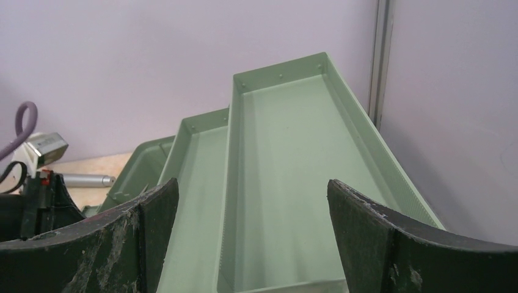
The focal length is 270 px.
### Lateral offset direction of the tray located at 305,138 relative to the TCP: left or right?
right

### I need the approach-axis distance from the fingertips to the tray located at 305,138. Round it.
Approx. 0.16 meters.

